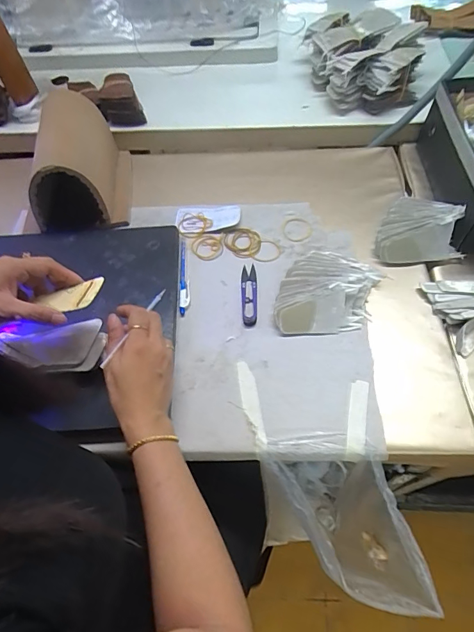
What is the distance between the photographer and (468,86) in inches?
23.76

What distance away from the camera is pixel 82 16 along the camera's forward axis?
2.675ft

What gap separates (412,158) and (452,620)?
1.02m

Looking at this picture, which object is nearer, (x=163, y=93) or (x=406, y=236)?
(x=406, y=236)

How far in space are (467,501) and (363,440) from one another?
78.2 centimetres

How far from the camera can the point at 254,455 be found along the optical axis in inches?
17.90

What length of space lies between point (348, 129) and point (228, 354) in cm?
46.3

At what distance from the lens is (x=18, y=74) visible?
0.71 meters

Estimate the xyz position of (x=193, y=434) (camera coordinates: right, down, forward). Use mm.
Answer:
(-50, 136, 467)

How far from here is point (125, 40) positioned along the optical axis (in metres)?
0.80

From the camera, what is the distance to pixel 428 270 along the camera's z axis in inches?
22.67

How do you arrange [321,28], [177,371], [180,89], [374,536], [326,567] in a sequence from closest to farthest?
[326,567] < [177,371] < [374,536] < [321,28] < [180,89]

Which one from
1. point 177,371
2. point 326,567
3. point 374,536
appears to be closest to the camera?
point 326,567

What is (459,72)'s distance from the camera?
626 millimetres

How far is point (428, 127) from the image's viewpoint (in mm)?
674

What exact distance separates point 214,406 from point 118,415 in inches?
4.62

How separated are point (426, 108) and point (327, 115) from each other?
0.16 metres

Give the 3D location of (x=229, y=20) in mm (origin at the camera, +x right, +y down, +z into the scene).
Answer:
(-15, -599, 824)

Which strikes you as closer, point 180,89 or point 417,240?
point 417,240

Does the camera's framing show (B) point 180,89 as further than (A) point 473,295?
Yes

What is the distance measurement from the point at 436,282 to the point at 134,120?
0.56 metres

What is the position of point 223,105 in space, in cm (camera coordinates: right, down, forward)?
(-2.8, -44.1, 85.1)

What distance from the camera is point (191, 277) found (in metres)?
0.58
